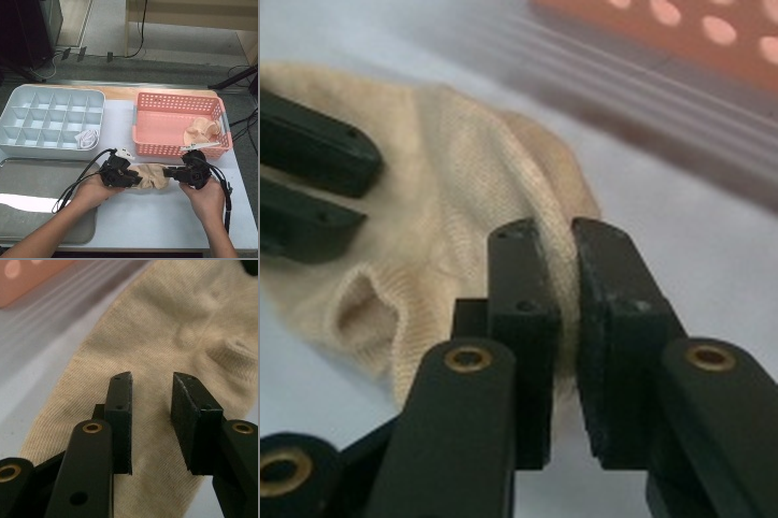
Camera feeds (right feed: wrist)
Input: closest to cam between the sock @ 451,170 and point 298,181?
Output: the sock @ 451,170
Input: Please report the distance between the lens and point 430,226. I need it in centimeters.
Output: 15.7 cm
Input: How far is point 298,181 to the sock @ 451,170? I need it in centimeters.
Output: 6.5 cm
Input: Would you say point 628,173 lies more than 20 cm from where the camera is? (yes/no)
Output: no
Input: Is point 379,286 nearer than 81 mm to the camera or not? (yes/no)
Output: no
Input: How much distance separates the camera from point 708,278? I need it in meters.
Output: 0.146 m
